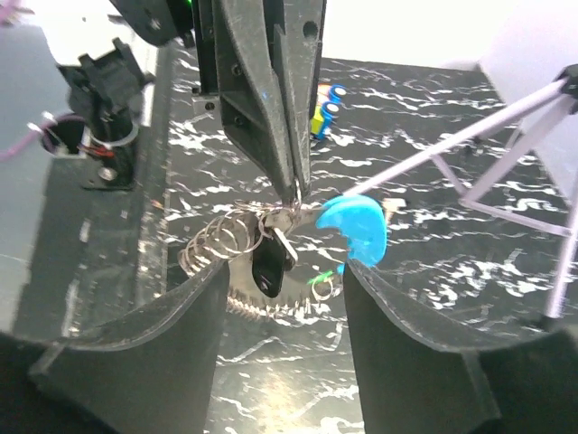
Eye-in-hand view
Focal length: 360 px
fingertips to the blue clip @ column 358, row 217 under 1.8 cm? Reply YES or NO.
=> NO.
